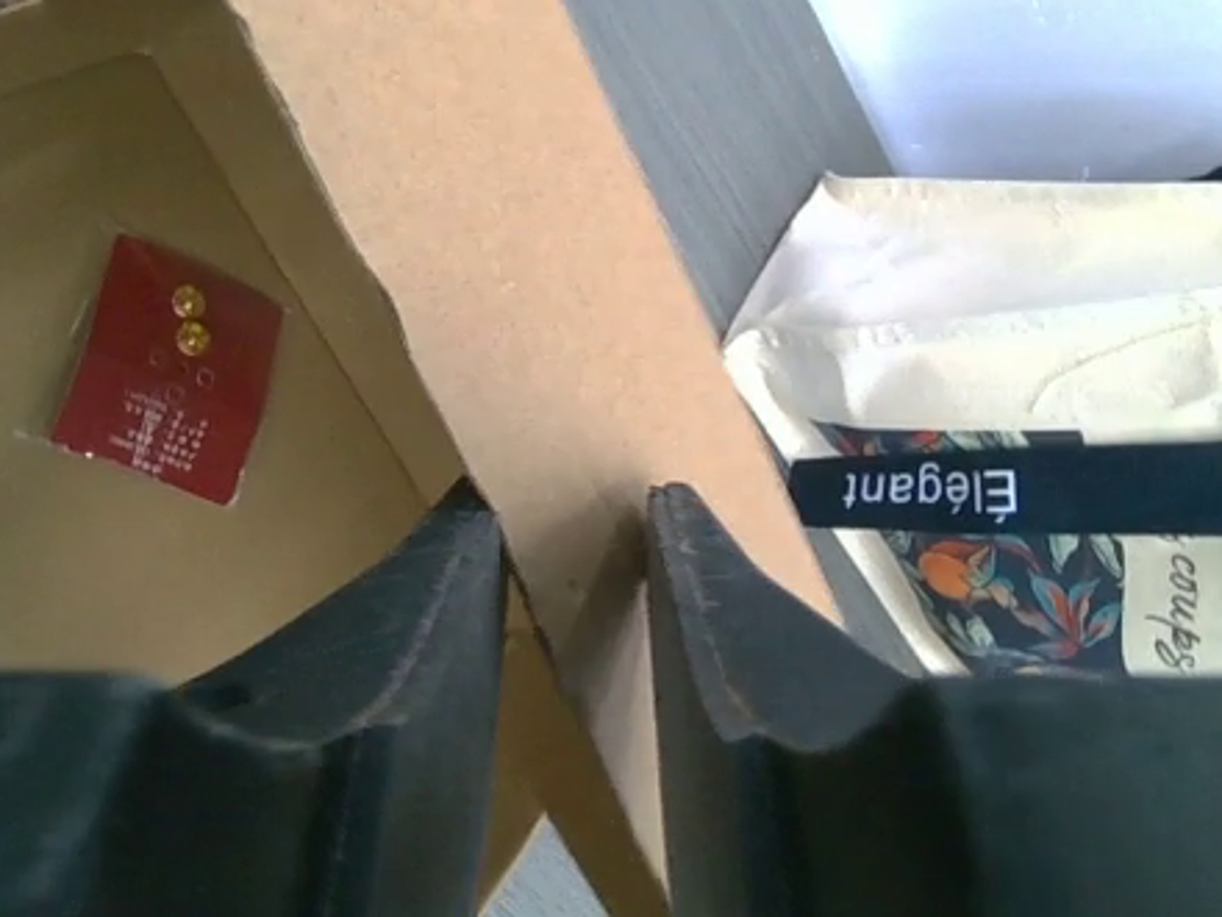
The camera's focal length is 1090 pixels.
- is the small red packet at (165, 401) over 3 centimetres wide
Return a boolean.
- True
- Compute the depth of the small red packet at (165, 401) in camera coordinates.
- Somewhere near 32.0 centimetres.
